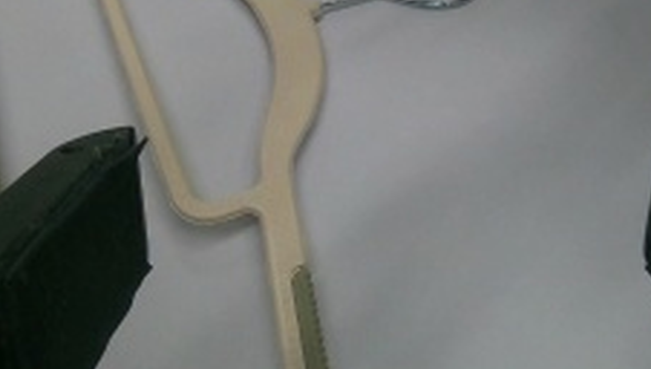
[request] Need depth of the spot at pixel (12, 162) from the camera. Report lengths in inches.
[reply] 7.9 in
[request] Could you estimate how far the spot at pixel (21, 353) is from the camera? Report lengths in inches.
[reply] 2.7 in
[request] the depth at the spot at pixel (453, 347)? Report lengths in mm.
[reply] 172 mm
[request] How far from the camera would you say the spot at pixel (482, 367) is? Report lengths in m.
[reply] 0.169 m
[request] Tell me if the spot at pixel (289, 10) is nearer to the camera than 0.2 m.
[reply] No
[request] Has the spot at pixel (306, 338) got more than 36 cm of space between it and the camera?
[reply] No
